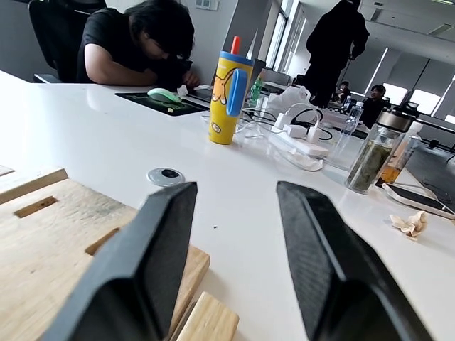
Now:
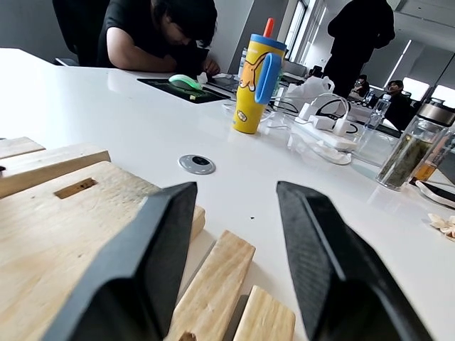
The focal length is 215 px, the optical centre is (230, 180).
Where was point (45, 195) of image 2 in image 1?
[4, 215]
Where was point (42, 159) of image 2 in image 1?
[5, 180]
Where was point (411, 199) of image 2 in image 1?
[379, 201]
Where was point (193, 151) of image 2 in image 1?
[163, 164]
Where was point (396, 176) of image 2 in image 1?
[362, 180]
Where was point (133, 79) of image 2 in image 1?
[111, 94]
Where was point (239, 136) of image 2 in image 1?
[215, 146]
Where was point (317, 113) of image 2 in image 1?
[292, 122]
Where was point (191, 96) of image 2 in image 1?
[169, 109]
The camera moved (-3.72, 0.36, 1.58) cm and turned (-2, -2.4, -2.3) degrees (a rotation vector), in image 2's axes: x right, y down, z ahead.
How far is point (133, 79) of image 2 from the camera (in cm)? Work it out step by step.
Same point in image 1: (111, 94)
Lens distortion: small
Corrected for the turn = (111, 94) rotated by (2, 2.4, 2.3) degrees = (124, 83)
Parallax in x = 124 - 133 = -9 px, too small to triangulate
Depth ~ 72.6 cm
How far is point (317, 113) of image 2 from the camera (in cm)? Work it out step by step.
Same point in image 1: (292, 122)
Lens distortion: small
Corrected for the turn = (292, 122) rotated by (2, 2.4, 2.3) degrees = (305, 116)
Parallax in x = 305 - 317 = -12 px
Pixels from centre = 305 - 230 = 75 px
Depth = (focal length * move right - pixels from centre * move ahead) / parallax = (215 * (-3.72) - 75 * 1.58) / (-12) = (-799.8 - 118.5) / (-12) = -918.3 / (-12) = 76.5 cm
